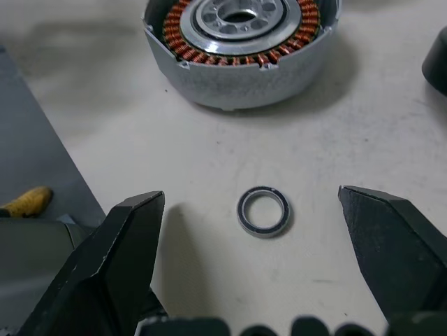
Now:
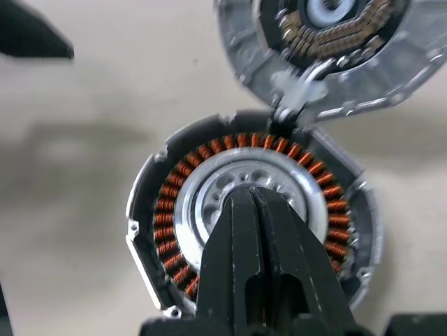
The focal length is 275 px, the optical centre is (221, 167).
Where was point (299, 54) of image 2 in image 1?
out of view
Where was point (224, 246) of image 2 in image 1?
on the gripper
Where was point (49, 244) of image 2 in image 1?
[67, 84]
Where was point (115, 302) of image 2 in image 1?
[128, 111]
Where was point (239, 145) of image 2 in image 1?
out of view
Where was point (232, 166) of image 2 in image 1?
out of view
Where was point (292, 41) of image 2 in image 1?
out of view
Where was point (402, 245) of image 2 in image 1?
[364, 51]
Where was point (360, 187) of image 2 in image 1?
out of view
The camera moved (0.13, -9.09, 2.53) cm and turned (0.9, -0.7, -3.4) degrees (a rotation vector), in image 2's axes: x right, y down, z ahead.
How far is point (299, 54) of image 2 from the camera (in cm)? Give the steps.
Match in image 1: out of view, so can't triangulate
Depth by eye ~ 11.0 cm
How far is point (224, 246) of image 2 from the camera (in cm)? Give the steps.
Match in image 1: it moves with the camera, so can't triangulate
Depth by eye ~ 6.8 cm
